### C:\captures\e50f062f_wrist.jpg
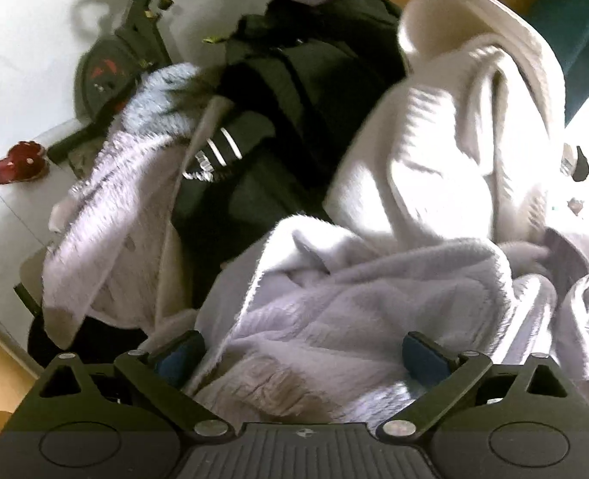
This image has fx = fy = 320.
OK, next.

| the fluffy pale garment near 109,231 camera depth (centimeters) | 24 |
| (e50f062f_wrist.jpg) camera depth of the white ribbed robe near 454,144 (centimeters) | 17 |
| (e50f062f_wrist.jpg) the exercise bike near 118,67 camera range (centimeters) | 87 |
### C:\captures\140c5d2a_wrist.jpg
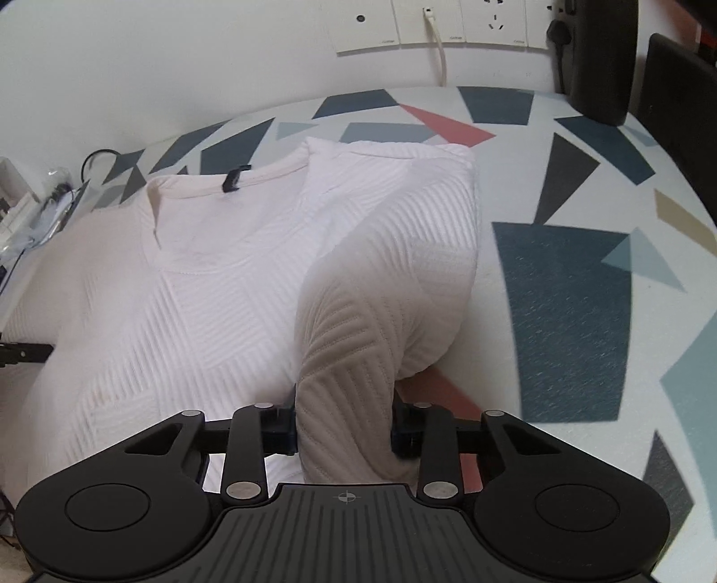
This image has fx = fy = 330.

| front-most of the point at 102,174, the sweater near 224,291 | sweater near 224,291 |
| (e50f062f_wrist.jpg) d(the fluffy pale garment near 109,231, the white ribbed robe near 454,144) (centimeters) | 26 |
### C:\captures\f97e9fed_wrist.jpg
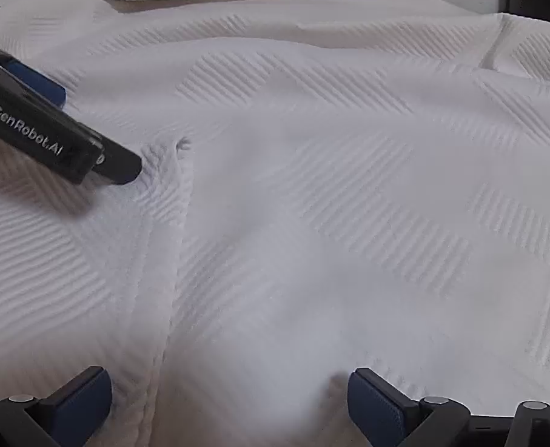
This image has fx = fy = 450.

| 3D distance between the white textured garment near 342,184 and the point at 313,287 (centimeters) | 7 |
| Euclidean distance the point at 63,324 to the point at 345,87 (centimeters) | 23 |
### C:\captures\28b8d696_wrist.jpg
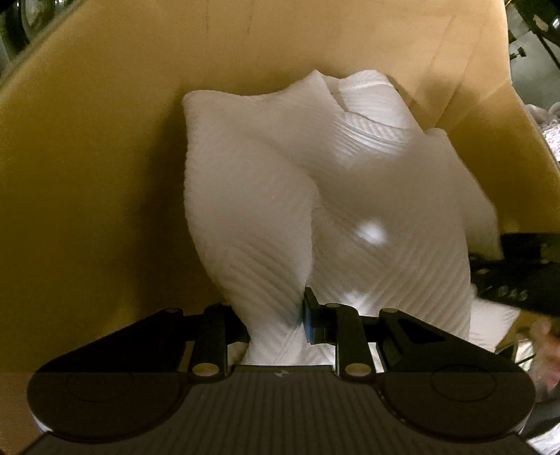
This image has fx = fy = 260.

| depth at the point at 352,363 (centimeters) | 6 |
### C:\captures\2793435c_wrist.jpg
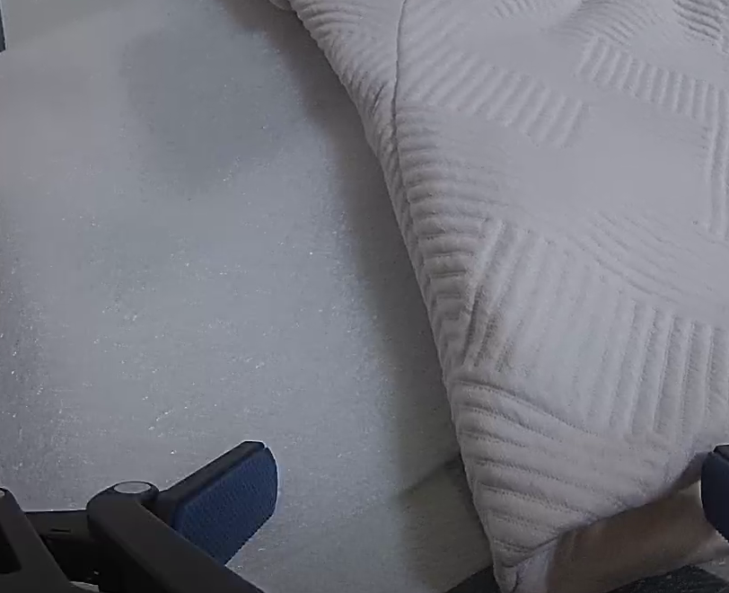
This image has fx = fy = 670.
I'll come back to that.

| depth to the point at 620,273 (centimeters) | 17 |
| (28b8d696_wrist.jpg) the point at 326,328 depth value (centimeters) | 10 |
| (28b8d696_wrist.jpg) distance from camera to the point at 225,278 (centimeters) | 11 |
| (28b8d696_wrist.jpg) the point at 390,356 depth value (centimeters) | 7 |
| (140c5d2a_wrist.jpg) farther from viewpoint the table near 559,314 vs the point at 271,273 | point at 271,273 |
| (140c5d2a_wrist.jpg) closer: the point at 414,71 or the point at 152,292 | point at 152,292 |
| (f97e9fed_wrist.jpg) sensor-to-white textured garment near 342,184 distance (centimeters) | 24 |
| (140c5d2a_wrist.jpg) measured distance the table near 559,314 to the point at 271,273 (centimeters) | 19 |
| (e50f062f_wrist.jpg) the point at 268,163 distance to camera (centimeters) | 22 |
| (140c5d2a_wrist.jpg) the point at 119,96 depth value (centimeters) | 41 |
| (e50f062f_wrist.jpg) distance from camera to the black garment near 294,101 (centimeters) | 20 |
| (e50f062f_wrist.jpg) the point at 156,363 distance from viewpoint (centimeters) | 9 |
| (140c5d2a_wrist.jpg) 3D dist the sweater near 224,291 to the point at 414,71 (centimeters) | 38 |
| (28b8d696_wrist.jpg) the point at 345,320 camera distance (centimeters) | 9 |
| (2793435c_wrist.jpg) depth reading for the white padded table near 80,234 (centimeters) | 21 |
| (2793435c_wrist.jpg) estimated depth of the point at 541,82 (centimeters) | 22 |
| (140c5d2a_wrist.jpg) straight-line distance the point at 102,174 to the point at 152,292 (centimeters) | 49 |
